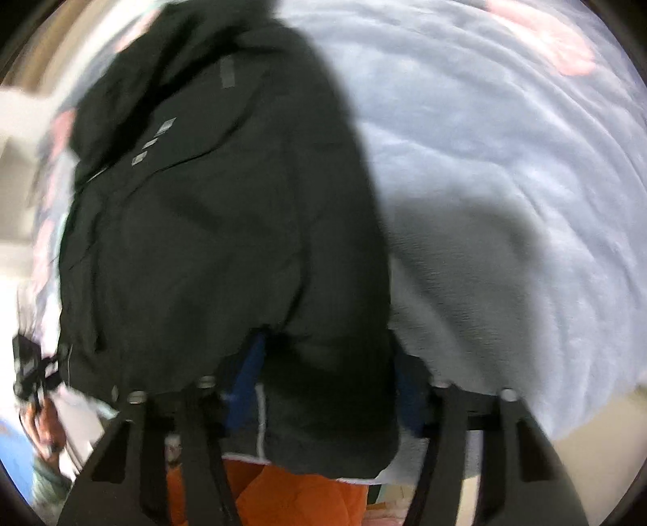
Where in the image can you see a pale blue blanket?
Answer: column 505, row 182
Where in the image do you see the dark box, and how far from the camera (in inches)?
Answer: not found
